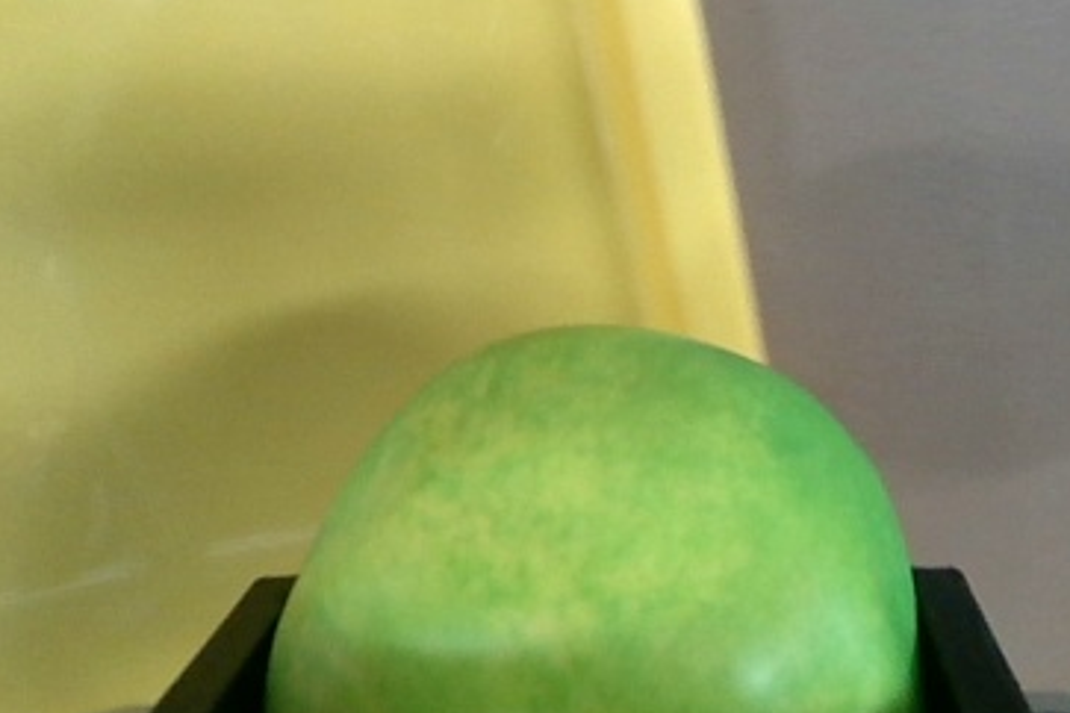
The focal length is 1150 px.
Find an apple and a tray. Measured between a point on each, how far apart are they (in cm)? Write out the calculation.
Apple: at (596, 643), depth ≈ 10.9 cm
Tray: at (196, 89), depth ≈ 24.5 cm
Gap in the image plane ≈ 11.7 cm
Depth gap = 24.5 − 10.9 = 13.6 cm
Total distance = √(gap in the image plane² + depth gap²) = √(11.7² + 13.6²) = 17.9 cm
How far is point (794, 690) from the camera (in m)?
0.11
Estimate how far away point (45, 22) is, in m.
0.24
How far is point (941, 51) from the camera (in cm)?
25.6
